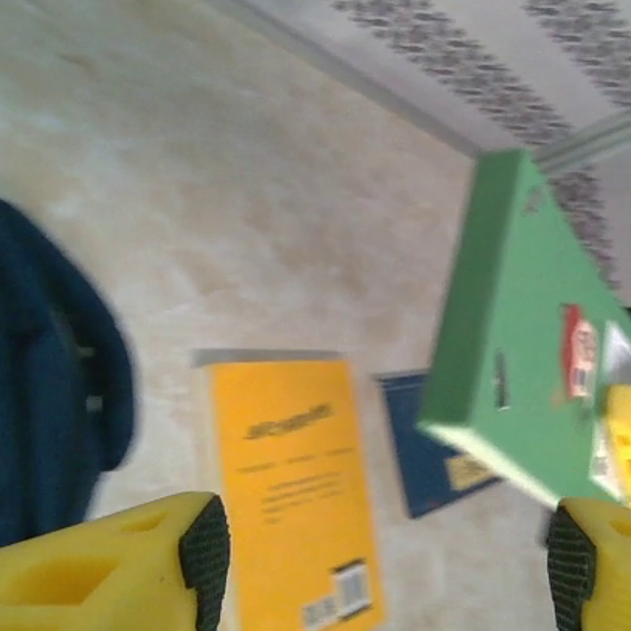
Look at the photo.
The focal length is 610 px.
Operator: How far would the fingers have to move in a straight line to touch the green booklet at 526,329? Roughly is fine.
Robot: Something like 10 centimeters.
